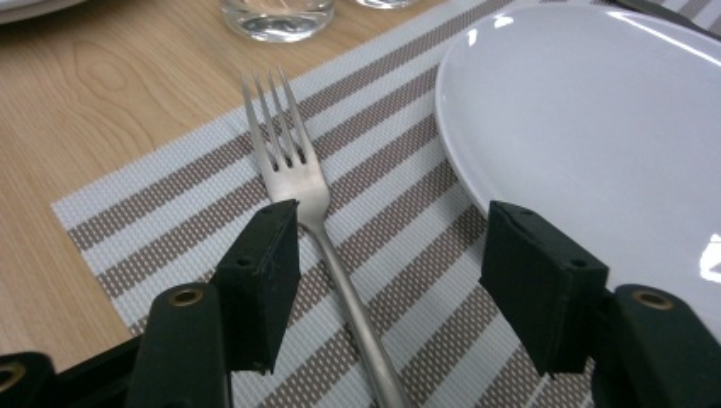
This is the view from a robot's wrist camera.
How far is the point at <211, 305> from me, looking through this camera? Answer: 6.0 cm
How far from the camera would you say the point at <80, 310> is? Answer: 11.7 cm
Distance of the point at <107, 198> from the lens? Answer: 13.9 cm
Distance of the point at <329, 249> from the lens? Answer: 13.2 cm
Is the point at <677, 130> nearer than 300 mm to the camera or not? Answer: yes
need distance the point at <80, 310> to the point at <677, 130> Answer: 26.9 cm
